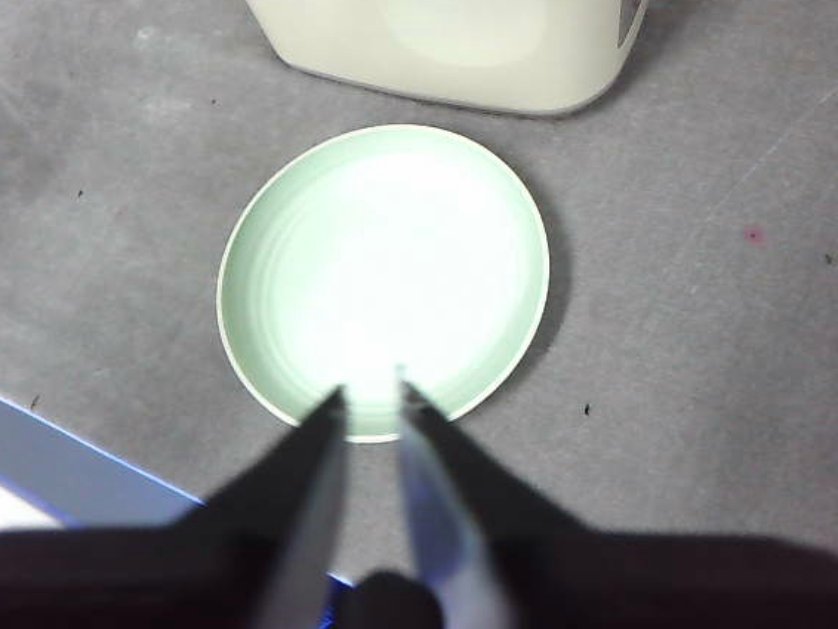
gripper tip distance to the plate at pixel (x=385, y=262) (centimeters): 28
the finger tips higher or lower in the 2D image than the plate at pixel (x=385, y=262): lower
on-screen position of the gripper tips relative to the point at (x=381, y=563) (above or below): above
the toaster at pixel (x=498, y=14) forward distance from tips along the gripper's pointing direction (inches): 10
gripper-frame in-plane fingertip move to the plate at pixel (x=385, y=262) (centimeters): 1 to the right, then 7 down
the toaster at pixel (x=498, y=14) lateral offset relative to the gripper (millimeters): 63 to the right
